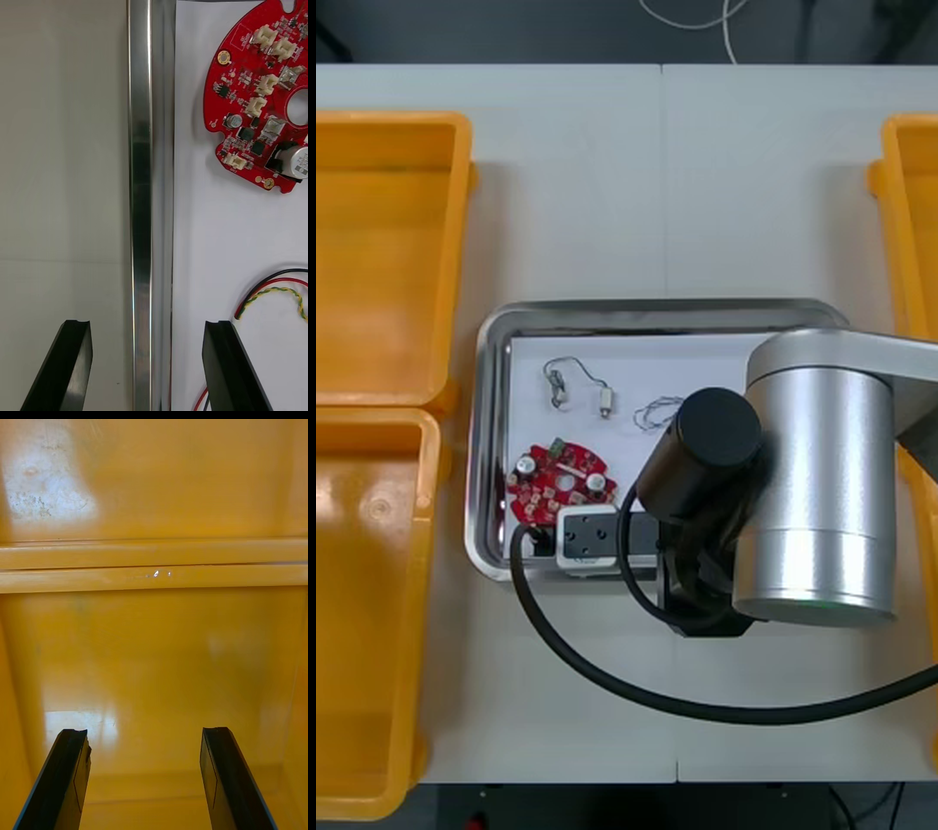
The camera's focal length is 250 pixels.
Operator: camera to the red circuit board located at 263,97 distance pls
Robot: 4.9 inches
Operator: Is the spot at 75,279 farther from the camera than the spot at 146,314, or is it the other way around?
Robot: the spot at 75,279
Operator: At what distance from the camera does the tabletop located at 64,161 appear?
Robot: 6.0 inches
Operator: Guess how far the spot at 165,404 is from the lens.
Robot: 7.1 inches
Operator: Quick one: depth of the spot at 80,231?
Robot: 6.4 inches
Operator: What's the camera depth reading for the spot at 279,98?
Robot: 5.0 inches
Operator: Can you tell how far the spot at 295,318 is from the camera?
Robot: 6.4 inches
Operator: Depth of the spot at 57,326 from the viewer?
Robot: 7.1 inches
